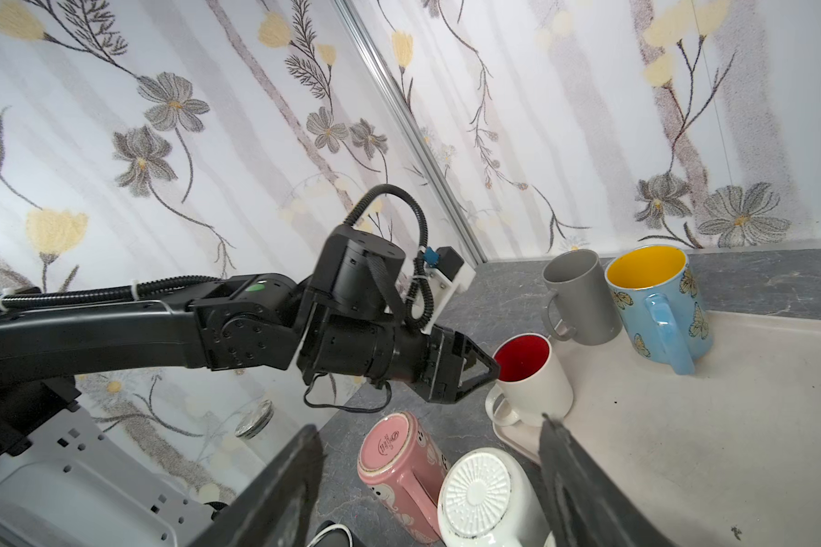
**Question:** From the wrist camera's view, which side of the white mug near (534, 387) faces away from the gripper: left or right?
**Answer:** right

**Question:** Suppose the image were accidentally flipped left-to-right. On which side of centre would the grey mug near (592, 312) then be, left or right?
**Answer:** left

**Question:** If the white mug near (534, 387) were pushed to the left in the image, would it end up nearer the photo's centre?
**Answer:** yes

